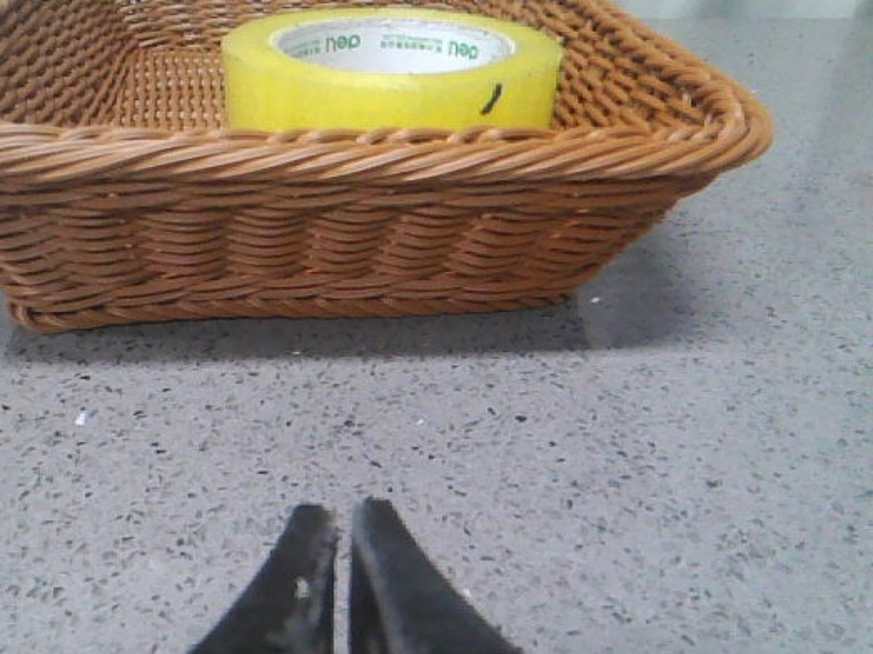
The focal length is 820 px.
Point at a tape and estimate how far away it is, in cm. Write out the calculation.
Position in the image: (369, 75)
Opposite edges: (224, 69), (558, 66)
Size in the image = √((558 - 224)² + (69 - 66)²) = 334 px
True size ≈ 10.3 cm
Depth = focal length × true size / size in the image = 820 × 10.3 / 334 = 25.3 cm
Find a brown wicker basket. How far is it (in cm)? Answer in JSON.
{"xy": [50, 132], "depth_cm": 18.7}
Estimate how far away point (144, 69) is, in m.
0.42
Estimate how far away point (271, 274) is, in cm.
23.1
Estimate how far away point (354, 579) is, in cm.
10.4
